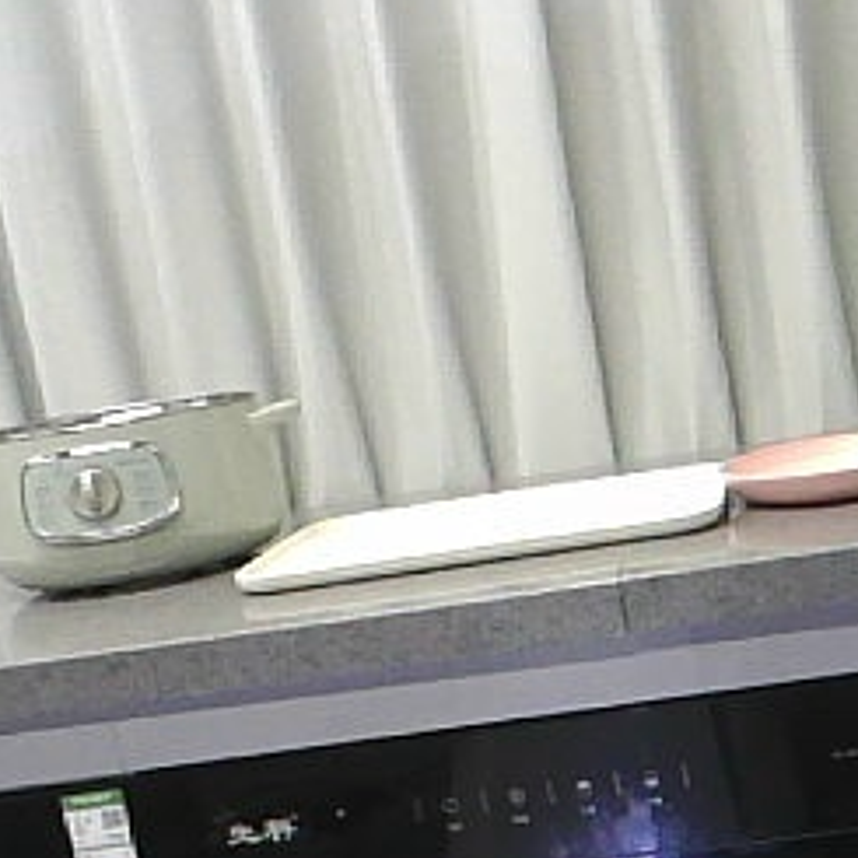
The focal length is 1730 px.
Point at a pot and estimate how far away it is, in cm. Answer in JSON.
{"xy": [120, 495], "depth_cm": 137.5}
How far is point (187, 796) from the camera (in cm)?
122.1
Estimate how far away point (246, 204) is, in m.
1.75
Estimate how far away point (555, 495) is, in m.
1.51
